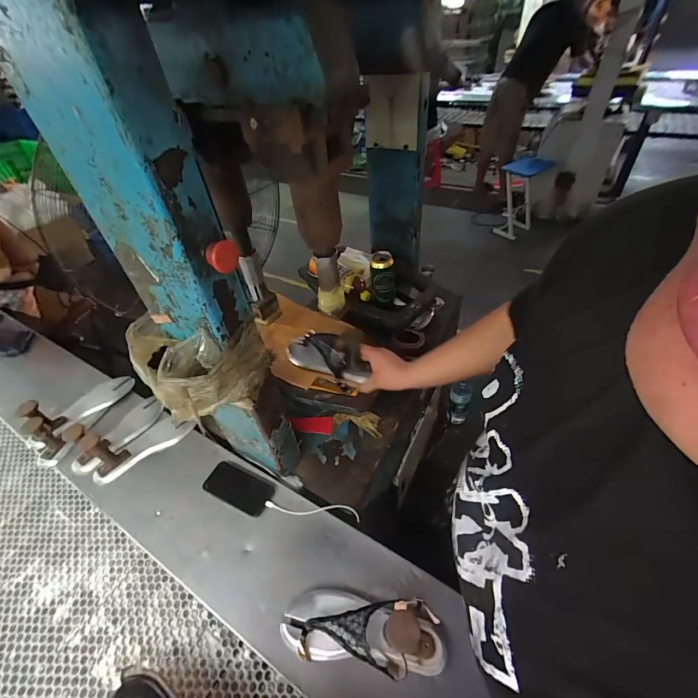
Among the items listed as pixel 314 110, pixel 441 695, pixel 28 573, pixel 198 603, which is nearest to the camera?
pixel 314 110

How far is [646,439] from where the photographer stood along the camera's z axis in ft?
0.600

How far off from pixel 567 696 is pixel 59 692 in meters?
0.807

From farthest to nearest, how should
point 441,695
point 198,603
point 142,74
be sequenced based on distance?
point 198,603 → point 441,695 → point 142,74

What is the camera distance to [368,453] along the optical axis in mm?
843

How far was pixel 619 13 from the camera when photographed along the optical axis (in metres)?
1.789

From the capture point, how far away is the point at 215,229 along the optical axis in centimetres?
43.2

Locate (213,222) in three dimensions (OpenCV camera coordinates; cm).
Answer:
(-16.4, -15.3, 42.5)

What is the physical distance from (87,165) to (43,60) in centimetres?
9.0

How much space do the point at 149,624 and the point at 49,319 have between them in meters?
1.492

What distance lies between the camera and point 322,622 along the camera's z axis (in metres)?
0.541

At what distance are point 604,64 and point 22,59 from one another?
275.7cm

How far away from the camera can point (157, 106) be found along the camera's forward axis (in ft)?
1.082

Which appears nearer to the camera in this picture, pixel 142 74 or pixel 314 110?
pixel 142 74

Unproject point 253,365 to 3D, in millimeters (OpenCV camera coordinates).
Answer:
(-154, 27, 563)

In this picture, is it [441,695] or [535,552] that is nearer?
[535,552]

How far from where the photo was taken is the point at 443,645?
53.5cm

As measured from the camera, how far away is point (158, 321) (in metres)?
0.551

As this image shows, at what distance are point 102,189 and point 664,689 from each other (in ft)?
1.870

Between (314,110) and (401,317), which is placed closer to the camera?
(314,110)

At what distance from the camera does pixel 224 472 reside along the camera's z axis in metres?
0.776

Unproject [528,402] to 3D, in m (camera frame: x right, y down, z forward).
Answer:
(0.137, 0.040, 0.266)

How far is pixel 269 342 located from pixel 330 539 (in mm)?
457
